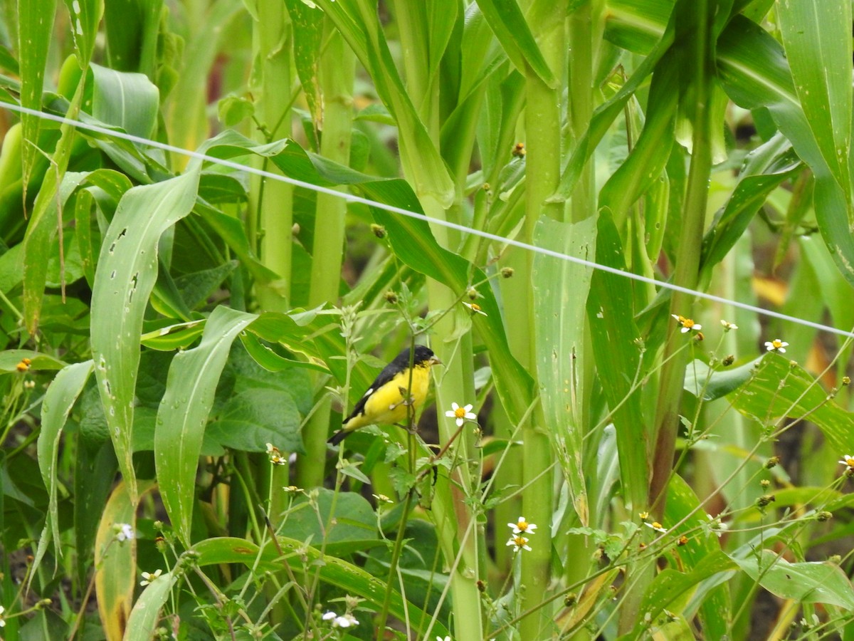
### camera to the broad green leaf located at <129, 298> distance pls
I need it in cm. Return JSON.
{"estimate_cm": 115.2}

